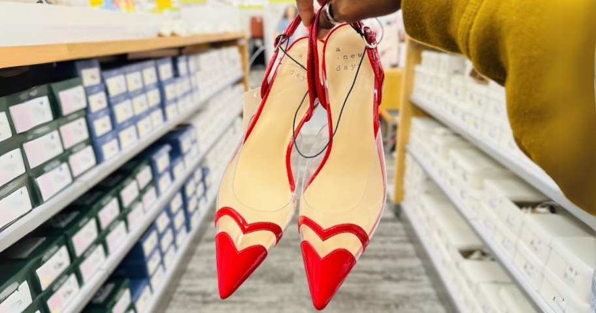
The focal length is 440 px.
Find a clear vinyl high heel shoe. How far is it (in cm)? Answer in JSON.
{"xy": [342, 160], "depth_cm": 42.3}
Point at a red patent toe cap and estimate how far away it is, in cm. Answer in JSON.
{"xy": [325, 272], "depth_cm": 34.8}
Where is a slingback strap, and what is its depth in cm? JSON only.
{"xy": [276, 51], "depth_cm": 39.4}
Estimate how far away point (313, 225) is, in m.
0.375
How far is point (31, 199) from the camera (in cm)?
59.4
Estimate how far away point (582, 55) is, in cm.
21.8
